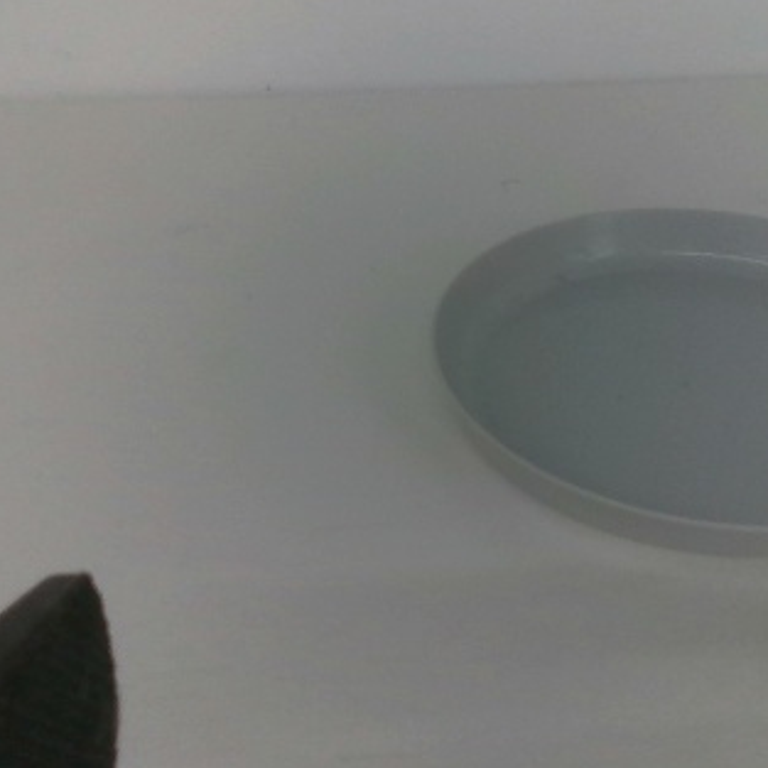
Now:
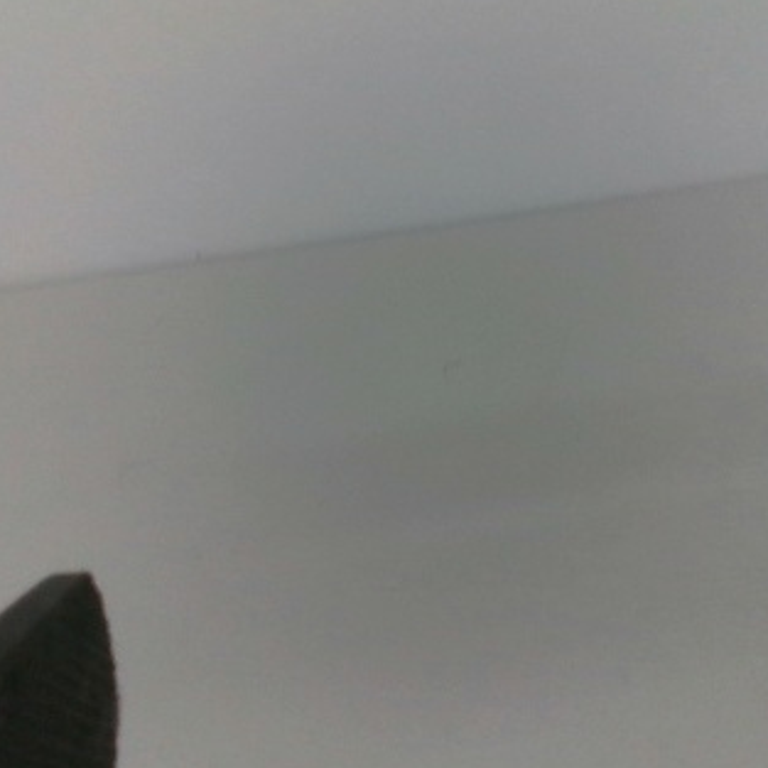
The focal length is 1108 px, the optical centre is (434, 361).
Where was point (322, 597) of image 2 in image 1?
[368, 331]
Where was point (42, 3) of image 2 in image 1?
out of view
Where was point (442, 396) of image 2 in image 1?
[501, 200]
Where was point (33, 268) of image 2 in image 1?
[108, 82]
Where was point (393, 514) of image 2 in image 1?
[445, 278]
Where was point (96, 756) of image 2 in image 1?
on the gripper
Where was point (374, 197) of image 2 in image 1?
[447, 48]
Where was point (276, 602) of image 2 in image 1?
[321, 331]
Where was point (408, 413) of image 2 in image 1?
[466, 210]
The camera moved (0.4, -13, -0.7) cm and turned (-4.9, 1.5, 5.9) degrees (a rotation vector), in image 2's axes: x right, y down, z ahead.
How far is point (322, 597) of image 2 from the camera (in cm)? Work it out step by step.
Same point in image 1: (368, 331)
Lens distortion: small
With the camera's turn undone = (368, 331) rotated by (4.9, -1.5, -5.9) degrees = (331, 244)
Shift in y = 244 - 597 = -353 px
Pixels from centre = 244 - 361 = -117 px
Depth = (focal length * move down - pixels from centre * move ahead) / shift = (1108 * (-13) - (-117) * (-0.7)) / (-353) = (-14404 - 81.9) / (-353) = -14485.9 / (-353) = 41.0 cm
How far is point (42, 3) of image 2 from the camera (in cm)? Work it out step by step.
Same point in image 1: out of view, so can't triangulate
Estimated depth ~ 50.2 cm
